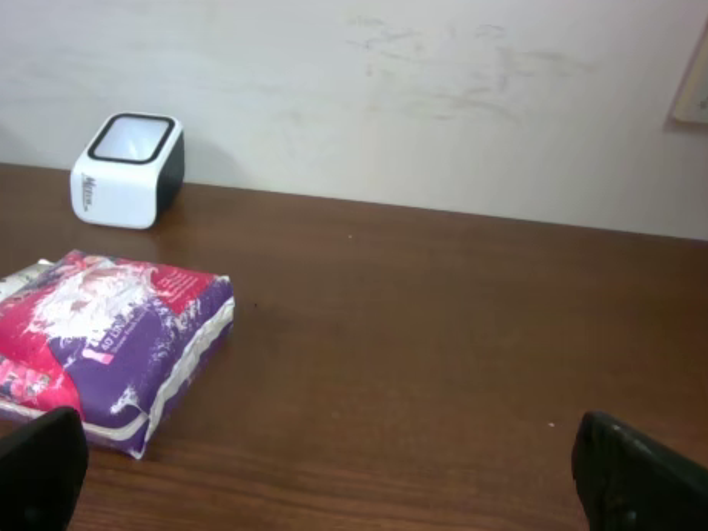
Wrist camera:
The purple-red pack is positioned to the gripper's left.
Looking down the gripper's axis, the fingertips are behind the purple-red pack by 15.5 cm.
